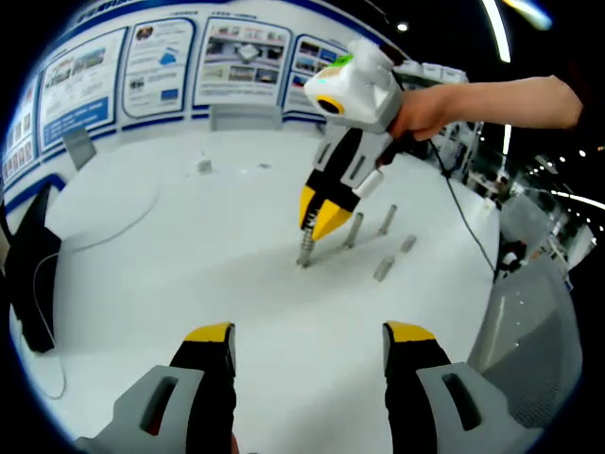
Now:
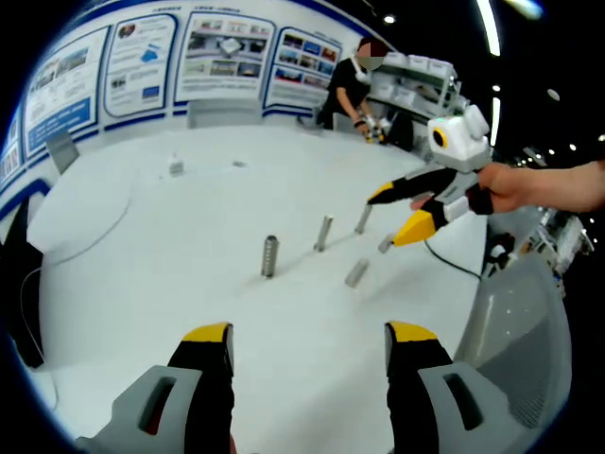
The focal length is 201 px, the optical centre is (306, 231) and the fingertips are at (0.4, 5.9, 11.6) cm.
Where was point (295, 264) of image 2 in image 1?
[326, 258]
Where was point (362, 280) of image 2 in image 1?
[388, 275]
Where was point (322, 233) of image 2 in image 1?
[353, 230]
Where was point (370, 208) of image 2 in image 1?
[393, 210]
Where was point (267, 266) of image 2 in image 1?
[303, 258]
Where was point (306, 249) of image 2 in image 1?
[337, 245]
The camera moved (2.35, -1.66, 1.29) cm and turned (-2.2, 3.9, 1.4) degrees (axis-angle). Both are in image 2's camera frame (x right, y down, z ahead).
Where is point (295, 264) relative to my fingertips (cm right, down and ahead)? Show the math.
Same point in image 1: (326, 258)
Lens distortion: small
Corrected for the turn = (326, 258) rotated by (2.2, -3.9, -1.4) degrees = (313, 250)
Shift in x = 313 − 295 = 18 px
Pixels from centre = 313 − 306 = 7 px
Depth = (focal length × move right − pixels from centre × move ahead) ÷ shift = (201 × 2.35 − 7 × 1.29) ÷ 18 = (472.35 − 9.03) ÷ 18 = 463.32 ÷ 18 = 25.7 cm
Right of the camera = (x − centre x) × depth ÷ focal length = (295 − 306) × 25.7 ÷ 201 = -1.4 cm
Down from the camera = (y − centre y) × depth ÷ focal length = (264 − 231) × 25.7 ÷ 201 = 4.2 cm
From the fingertips = (right, down, depth) − fingertips = (-1.4, 4.2, 25.7) − (0.4, 5.9, 11.6) = (-1.8, -1.7, 14.1) cm
Is that point where the fingertips would close? no
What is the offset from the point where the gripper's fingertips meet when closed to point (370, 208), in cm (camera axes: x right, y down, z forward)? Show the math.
Same point in image 1: (393, 210)
Lens distortion: small
Corrected for the turn = (393, 210) rotated by (2.2, -3.9, -1.4) degrees = (377, 201)
Shift in x = 377 − 370 = 7 px, too small to triangulate
Depth ≈ 31.6 cm
Right of the camera ≈ 10.5 cm
Down from the camera ≈ -3.8 cm
From the fingertips = (right, down, depth) − fingertips = (10.5, -3.8, 31.6) − (0.4, 5.9, 11.6) = (10.1, -9.7, 20.0) cm
Is that point where the fingertips would close? no
